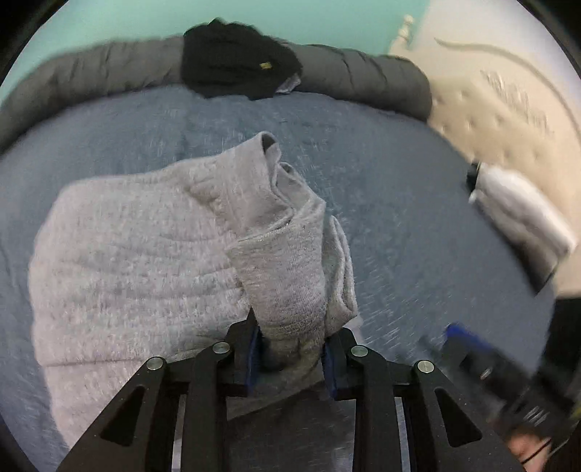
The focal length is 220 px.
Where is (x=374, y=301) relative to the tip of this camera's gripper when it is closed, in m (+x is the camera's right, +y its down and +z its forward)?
(0.099, 0.036, 0.119)

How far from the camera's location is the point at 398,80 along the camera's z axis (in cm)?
65.9

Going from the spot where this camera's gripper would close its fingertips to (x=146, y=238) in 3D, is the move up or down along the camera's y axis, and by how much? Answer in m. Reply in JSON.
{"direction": "up", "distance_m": 0.039}

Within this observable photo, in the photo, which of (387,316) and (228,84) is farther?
(228,84)

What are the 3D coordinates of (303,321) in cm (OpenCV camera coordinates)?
(0.4, 3.6, 9.8)

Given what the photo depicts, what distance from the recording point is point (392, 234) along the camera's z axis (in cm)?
33.8

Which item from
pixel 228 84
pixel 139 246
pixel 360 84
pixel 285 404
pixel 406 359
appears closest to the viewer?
pixel 139 246

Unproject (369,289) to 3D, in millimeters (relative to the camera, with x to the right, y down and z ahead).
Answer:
(94, 58, 259)

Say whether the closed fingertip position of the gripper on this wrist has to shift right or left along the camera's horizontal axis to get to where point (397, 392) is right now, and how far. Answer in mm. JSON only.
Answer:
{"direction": "right", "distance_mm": 39}

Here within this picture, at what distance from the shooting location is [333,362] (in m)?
0.080

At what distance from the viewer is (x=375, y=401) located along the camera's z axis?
0.052 m

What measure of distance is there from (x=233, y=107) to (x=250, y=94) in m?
0.085

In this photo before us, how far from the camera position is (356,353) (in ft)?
0.268

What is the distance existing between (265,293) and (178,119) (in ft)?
1.633

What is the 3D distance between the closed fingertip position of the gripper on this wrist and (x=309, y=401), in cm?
11.4

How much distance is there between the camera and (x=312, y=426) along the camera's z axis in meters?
0.146

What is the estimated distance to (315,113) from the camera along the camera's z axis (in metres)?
0.597

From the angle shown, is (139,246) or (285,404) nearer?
(139,246)

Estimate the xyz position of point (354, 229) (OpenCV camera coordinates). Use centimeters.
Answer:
(9.0, -2.1, 32.0)

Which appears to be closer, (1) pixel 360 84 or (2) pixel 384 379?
(2) pixel 384 379

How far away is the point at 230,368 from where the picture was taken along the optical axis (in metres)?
0.071

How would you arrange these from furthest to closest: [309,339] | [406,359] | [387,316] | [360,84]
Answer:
[360,84] > [387,316] > [406,359] > [309,339]

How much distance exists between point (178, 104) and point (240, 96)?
0.188m

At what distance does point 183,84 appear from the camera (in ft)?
1.607

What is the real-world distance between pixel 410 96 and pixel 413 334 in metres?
0.930

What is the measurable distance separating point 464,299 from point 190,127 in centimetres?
62.6

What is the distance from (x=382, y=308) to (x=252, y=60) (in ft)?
2.430
